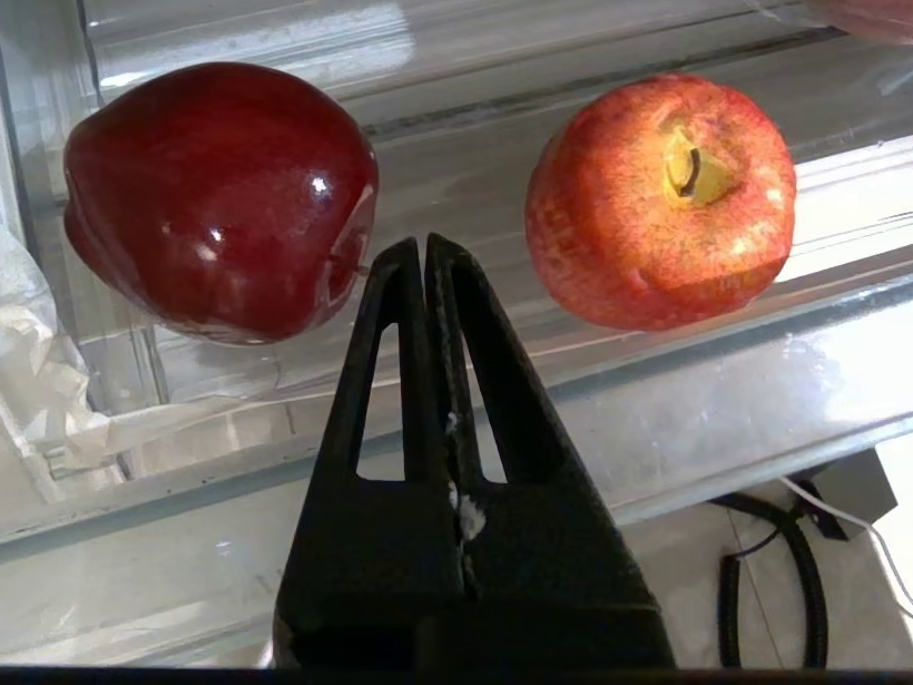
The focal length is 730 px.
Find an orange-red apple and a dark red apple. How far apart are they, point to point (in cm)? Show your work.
Orange-red apple: pixel (659, 201), depth ~ 19.0 cm
Dark red apple: pixel (219, 201), depth ~ 18.2 cm
Gap across the image ~ 11.4 cm
Depth gap = 19.0 - 18.2 = 0.8 cm
Straight-line distance = sqrt(gap across the image**2 + depth gap**2) = sqrt(11.4**2 + 0.8**2) = 11.4 cm
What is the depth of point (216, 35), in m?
0.275
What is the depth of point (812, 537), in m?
1.070
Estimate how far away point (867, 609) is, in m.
1.047
